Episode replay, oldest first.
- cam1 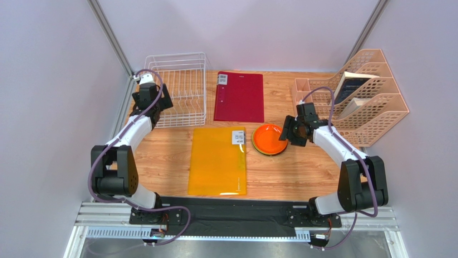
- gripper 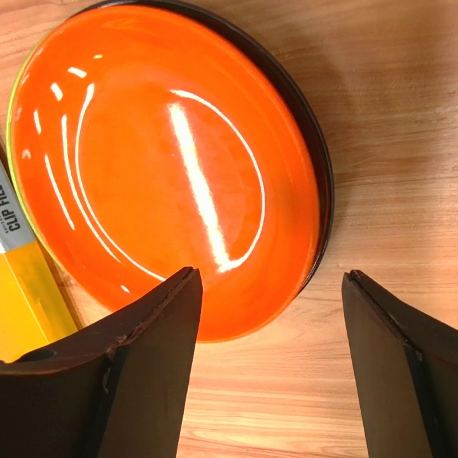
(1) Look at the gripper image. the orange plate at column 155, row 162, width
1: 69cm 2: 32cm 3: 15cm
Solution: 3
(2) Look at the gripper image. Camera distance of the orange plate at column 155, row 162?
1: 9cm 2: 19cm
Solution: 2
